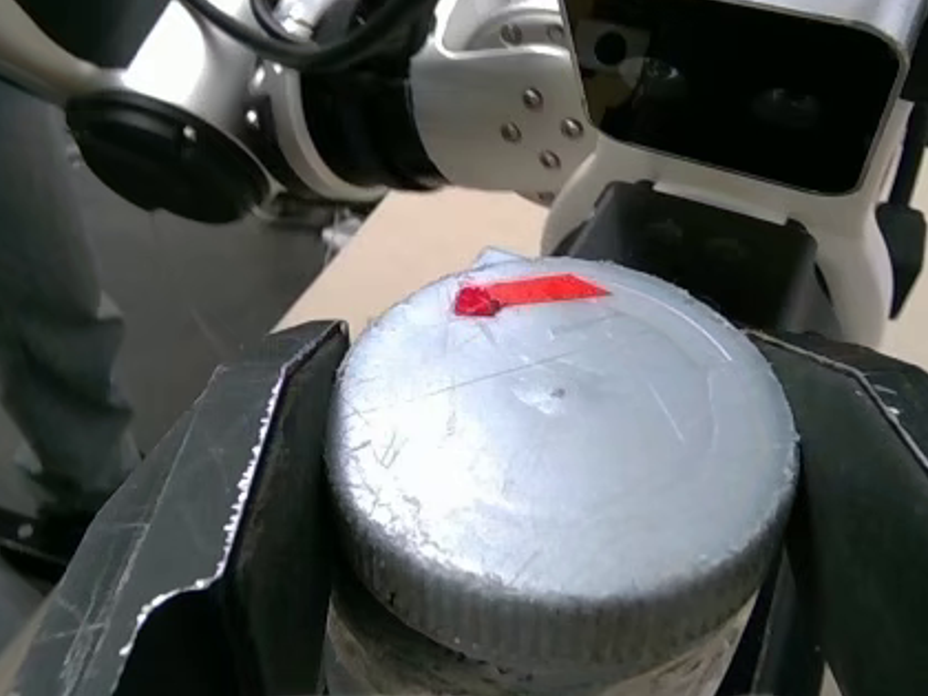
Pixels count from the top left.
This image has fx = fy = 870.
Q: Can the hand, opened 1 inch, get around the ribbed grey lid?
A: no
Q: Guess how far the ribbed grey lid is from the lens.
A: Its depth is about 3.0 inches.
